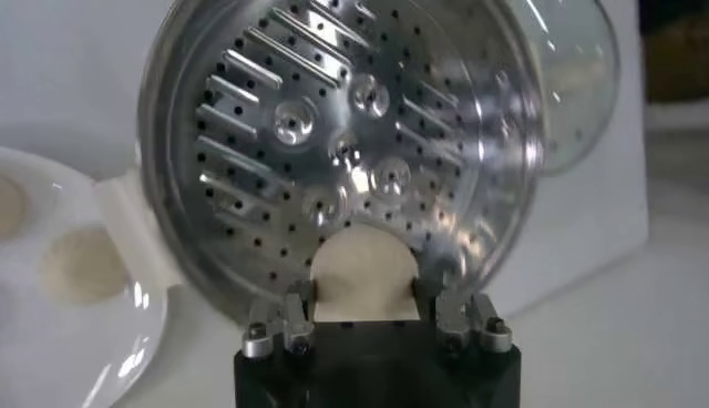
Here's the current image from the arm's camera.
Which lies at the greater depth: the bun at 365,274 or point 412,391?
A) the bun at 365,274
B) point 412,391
A

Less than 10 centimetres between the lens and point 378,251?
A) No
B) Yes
A

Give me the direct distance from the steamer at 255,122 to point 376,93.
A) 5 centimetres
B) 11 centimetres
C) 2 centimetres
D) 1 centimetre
B

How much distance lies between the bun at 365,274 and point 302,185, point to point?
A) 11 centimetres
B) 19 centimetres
A

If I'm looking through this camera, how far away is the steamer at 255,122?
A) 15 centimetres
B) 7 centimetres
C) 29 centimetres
C

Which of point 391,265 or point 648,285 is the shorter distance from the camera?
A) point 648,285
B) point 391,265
B

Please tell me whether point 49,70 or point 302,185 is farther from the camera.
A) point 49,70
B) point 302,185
A

